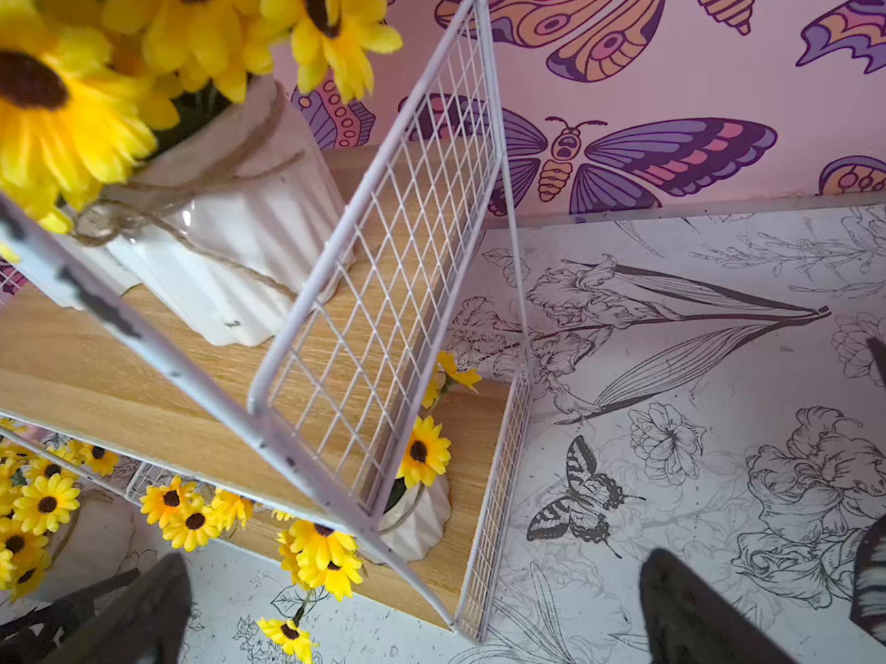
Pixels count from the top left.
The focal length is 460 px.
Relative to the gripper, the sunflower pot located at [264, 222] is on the left.
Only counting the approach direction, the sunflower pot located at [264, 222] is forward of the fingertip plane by 10.2 cm.
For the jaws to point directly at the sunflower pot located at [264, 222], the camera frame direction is up.
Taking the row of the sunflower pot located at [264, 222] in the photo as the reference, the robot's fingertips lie below it.
